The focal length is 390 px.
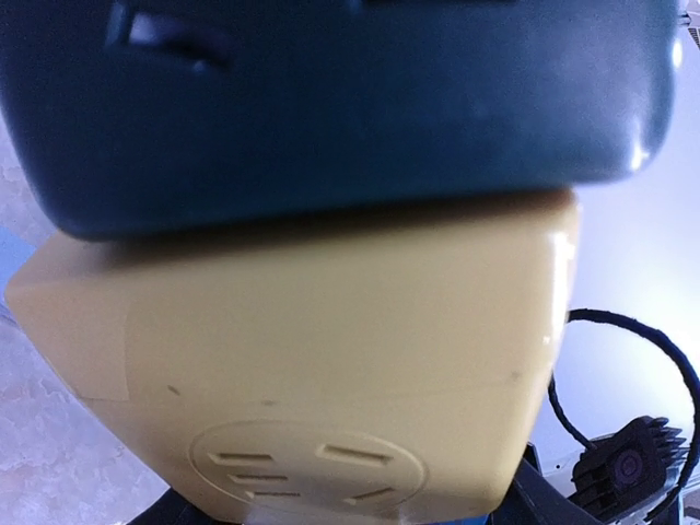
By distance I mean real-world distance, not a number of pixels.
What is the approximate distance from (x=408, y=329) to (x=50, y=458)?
0.899ft

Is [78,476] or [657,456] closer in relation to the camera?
[657,456]

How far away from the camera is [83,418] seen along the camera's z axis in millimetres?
210

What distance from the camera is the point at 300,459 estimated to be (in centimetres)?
4.7

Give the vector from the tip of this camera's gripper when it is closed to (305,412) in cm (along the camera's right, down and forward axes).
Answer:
(-0.6, -3.4, -5.3)

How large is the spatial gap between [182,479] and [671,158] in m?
0.922

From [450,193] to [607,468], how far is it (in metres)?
0.163

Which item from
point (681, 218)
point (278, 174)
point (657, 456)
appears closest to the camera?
point (278, 174)

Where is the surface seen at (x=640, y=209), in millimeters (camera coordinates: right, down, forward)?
(587, -109, 628)

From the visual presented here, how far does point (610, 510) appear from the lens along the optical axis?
112 mm

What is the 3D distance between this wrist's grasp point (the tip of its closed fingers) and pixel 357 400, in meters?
0.065

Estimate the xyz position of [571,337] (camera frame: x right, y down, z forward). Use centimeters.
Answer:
(44.1, 14.8, 67.9)

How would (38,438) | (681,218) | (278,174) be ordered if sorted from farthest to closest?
1. (681,218)
2. (38,438)
3. (278,174)

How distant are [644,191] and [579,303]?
275mm

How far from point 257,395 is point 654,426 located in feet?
0.520

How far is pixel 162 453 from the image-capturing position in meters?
0.048

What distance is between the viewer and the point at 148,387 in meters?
0.040

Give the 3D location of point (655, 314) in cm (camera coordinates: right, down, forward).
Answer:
(61.5, 10.3, 60.8)

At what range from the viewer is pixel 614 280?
2.125 feet

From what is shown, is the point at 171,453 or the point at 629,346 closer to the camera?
the point at 171,453

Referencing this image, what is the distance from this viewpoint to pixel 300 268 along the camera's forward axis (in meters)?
0.032

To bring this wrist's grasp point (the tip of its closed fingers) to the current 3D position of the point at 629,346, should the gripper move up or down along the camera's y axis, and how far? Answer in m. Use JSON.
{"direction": "down", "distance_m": 0.116}

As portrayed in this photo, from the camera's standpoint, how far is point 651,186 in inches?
24.30

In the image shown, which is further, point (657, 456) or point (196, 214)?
point (657, 456)

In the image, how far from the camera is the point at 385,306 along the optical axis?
0.111 ft

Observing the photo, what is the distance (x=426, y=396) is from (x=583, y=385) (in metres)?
0.811

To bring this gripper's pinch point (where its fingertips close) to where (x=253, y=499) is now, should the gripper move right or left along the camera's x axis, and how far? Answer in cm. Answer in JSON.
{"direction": "left", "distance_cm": 1.8}
